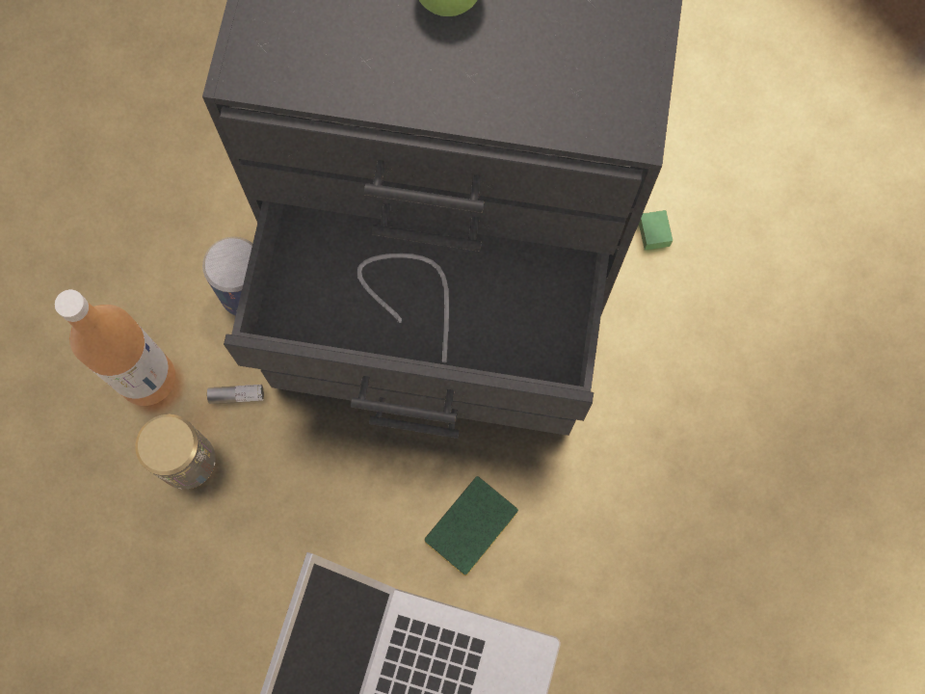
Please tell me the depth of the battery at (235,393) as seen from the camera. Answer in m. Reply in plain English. It's 1.41 m away.
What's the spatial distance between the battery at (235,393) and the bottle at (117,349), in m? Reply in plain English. Around 0.21 m.
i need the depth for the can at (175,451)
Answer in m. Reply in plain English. Estimated at 1.30 m.
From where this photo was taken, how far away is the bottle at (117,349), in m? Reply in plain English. About 1.24 m from the camera.
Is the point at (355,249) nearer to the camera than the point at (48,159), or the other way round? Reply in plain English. The point at (355,249), I think.
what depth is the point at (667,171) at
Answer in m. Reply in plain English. The point at (667,171) sits about 1.53 m away.
